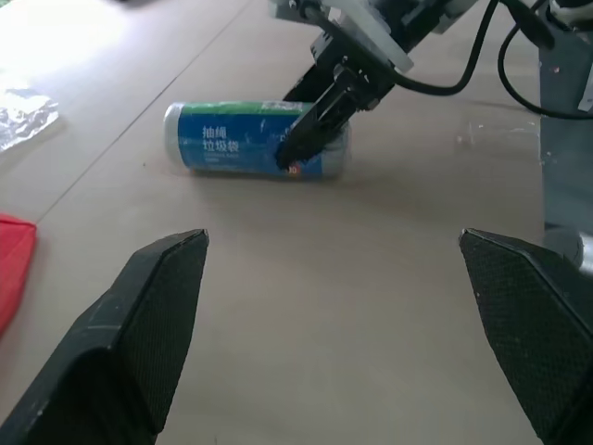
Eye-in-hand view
depth from camera for pixel 52,69
Measure in millimeters. Leave out the unit.
Answer: 440
Give me the depth of pixel 181,171. Measure in millimeters. Leave out the unit.
Answer: 317
I need to know which of pixel 235,44 and pixel 74,118 is farther from the camera.
Answer: pixel 235,44
Pixel 293,184 or pixel 166,89, farther from camera?
Answer: pixel 166,89
